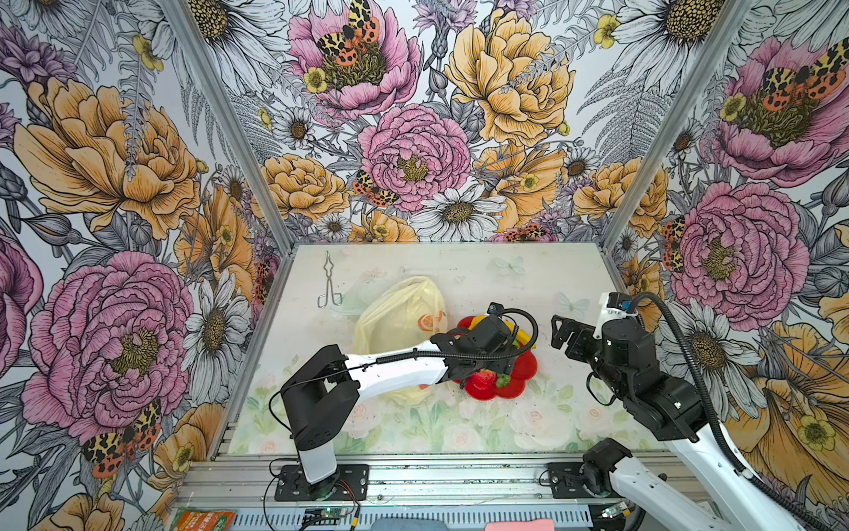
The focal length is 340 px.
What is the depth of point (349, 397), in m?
0.44
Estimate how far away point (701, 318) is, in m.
0.84
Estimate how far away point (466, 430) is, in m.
0.83
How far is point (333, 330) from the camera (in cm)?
101.3
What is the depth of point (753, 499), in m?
0.41
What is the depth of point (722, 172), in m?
0.79
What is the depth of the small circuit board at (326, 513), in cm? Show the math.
Actual size ≈ 10.4 cm
Opposite edges: (303, 513), (349, 513)
Apparent size = 349 - 303 = 46 px
Distance from the camera = focal length · actual size / apparent size = 340 · 10.4 / 46 = 76.9 cm
